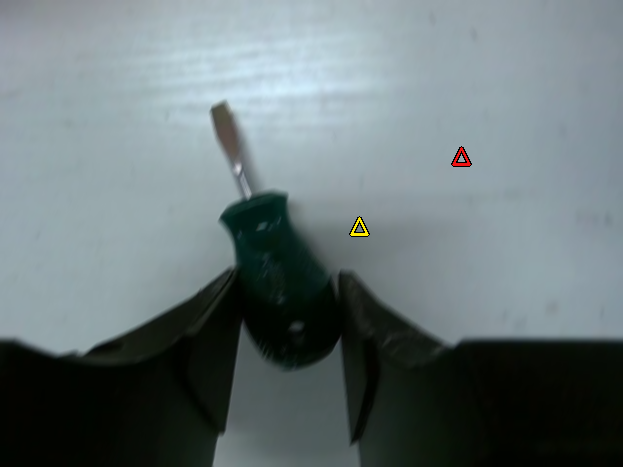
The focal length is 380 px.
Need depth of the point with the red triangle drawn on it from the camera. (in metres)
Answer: Its depth is about 0.151 m.
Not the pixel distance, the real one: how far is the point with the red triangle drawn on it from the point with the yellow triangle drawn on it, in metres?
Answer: Just about 0.049 m.
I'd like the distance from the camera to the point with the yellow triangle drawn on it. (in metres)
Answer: Around 0.155 m.
